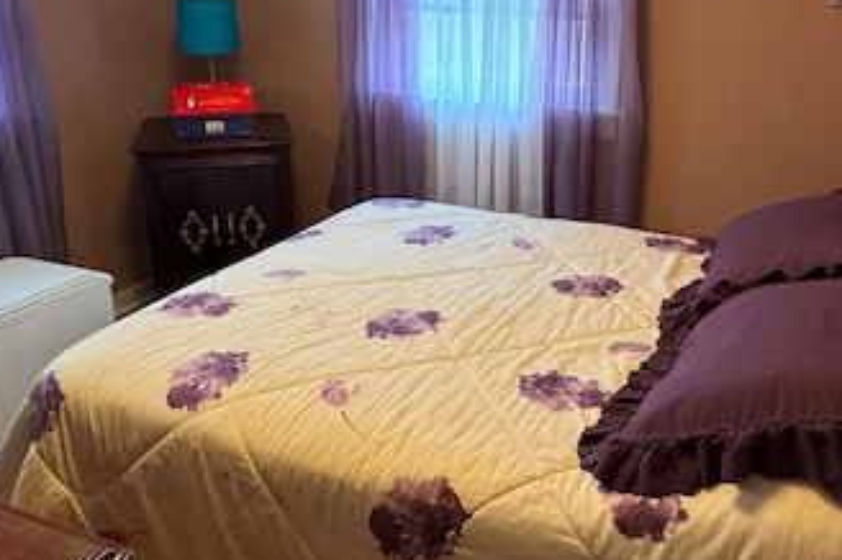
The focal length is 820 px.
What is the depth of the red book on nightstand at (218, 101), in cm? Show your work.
Edge pixels: (171, 98), (255, 98)
Physical size ~ 34.3 cm
Apparent size = 255 - 171 = 84 px
Distance from the camera = focal length * physical size / apparent size = 820 * 34.3 / 84 = 334.8 cm
